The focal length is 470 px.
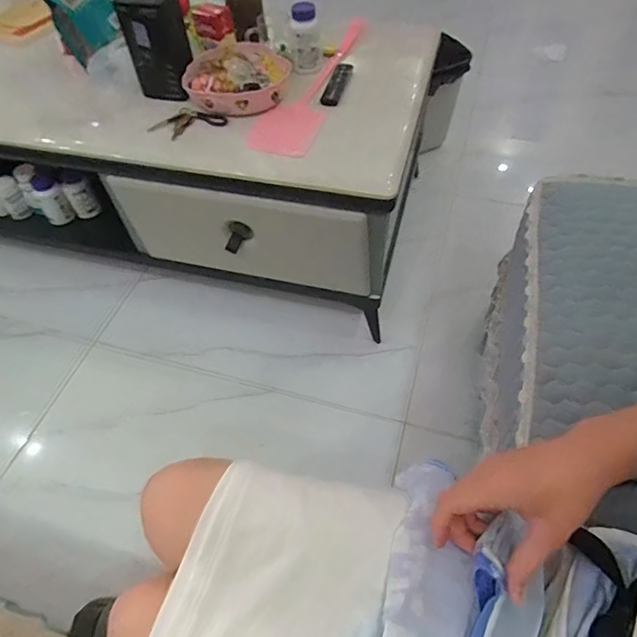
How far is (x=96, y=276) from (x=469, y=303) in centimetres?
100.4

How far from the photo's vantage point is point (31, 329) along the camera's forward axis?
1.258m

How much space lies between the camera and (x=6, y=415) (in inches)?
44.04

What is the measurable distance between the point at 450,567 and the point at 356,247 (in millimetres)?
626

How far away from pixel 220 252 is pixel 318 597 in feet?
2.528

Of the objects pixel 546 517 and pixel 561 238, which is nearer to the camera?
pixel 546 517

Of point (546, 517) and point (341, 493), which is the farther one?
point (341, 493)

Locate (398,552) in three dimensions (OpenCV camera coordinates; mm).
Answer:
(70, 203, 404)

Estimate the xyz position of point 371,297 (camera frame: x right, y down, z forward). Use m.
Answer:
(0.118, -0.048, 1.040)

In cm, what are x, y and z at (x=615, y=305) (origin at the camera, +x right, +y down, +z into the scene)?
(41.1, -1.8, 64.5)

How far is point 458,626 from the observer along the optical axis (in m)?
0.378

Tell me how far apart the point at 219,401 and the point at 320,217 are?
48.3 centimetres

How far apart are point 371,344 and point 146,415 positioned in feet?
1.827

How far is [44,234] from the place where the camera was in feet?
4.142

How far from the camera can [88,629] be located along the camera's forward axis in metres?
0.799

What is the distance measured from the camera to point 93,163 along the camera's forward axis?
0.926m

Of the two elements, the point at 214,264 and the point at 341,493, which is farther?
the point at 214,264

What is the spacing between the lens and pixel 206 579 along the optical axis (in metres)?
0.381

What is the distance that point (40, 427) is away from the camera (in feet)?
3.208

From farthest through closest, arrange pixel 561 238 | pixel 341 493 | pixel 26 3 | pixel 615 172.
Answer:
pixel 615 172 > pixel 26 3 > pixel 561 238 > pixel 341 493

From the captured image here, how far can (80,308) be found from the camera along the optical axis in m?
1.277

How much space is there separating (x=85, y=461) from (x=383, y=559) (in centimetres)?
82.5

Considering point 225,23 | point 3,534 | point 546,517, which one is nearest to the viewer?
point 546,517
